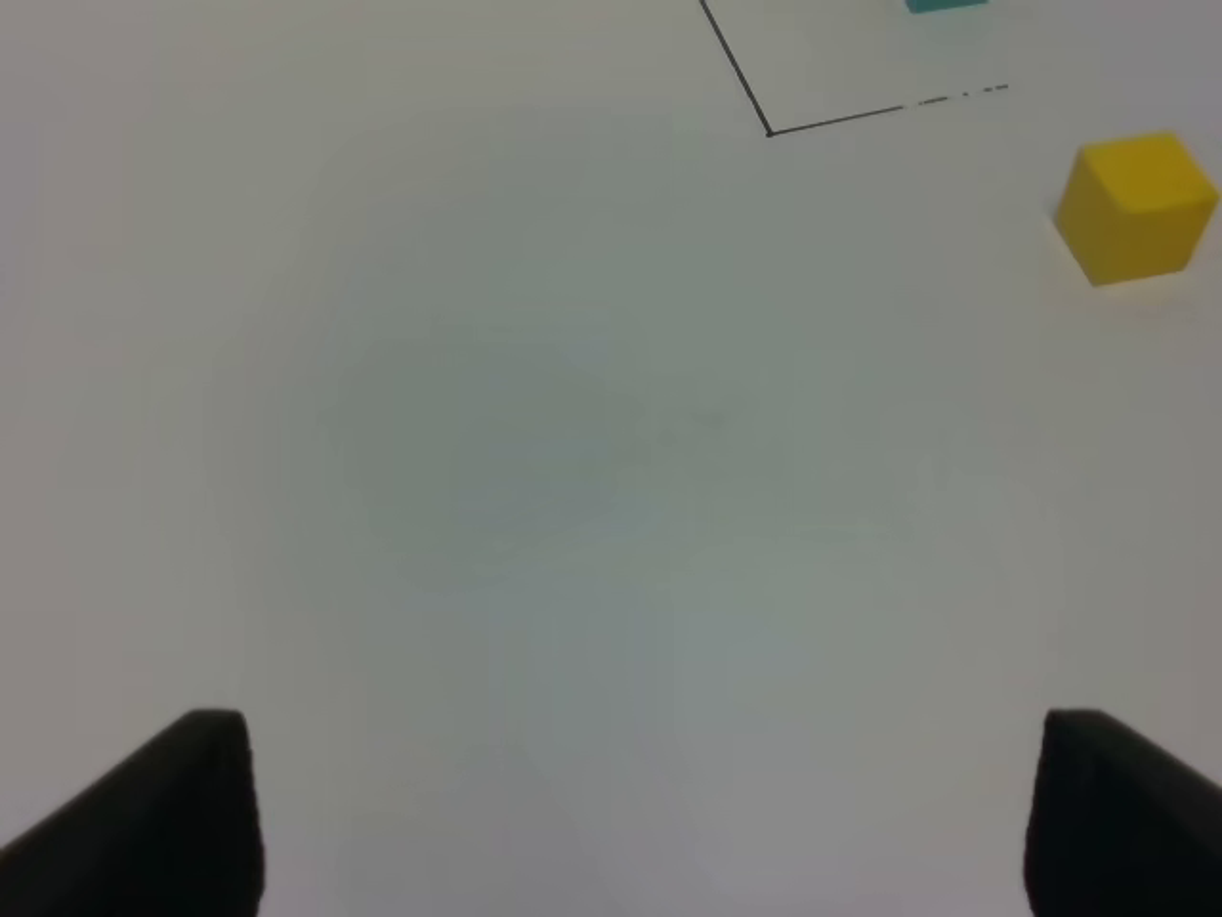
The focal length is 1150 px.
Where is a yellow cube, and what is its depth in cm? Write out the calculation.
Location: (1138, 201)
Opposite edges: (1125, 141), (1148, 276)
Apparent size = sqrt((1148 - 1125)**2 + (276 - 141)**2) = 137 px
Physical size ~ 5.4 cm
Depth = focal length * physical size / apparent size = 1150 * 5.4 / 137 = 45.3 cm
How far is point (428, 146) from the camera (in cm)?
52.5
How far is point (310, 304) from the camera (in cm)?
45.9
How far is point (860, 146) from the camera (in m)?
0.523
